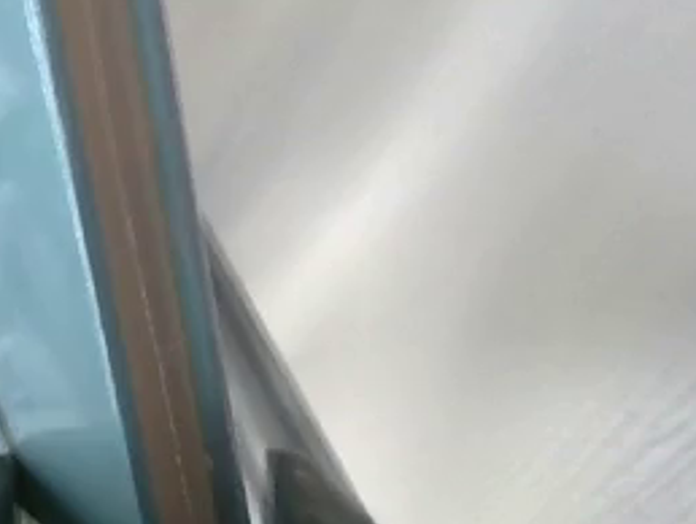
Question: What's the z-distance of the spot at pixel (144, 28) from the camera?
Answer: 0.125 m.

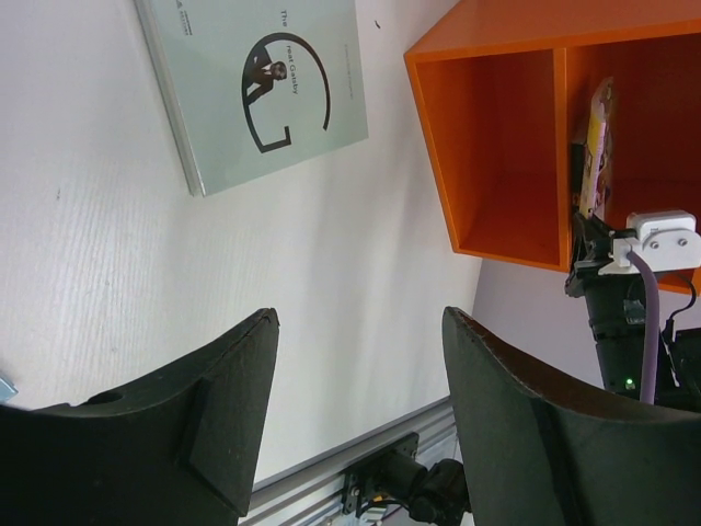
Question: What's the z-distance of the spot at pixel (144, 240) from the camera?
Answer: 0.315 m.

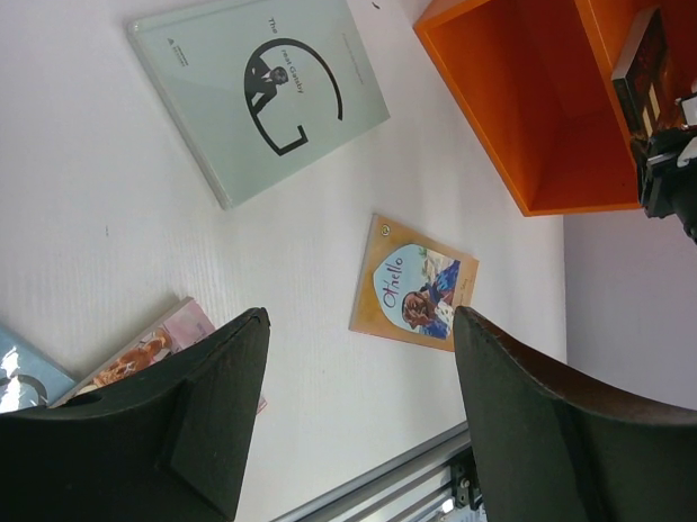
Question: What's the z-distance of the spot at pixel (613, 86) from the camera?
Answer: 0.460 m.

